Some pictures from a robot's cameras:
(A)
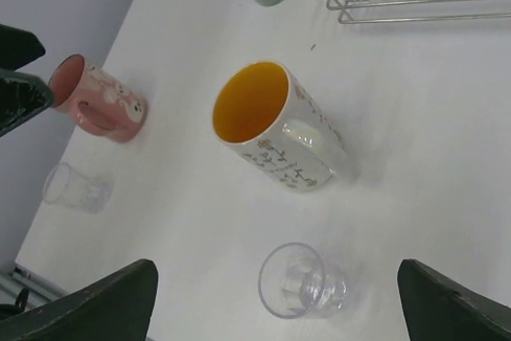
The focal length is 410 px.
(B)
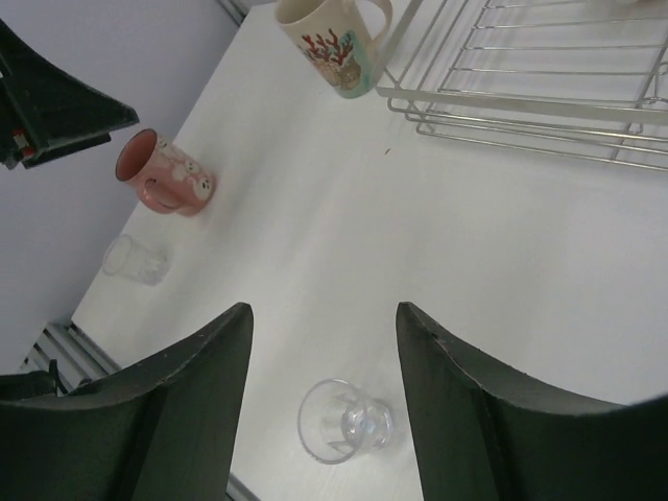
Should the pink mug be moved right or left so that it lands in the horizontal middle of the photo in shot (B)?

right

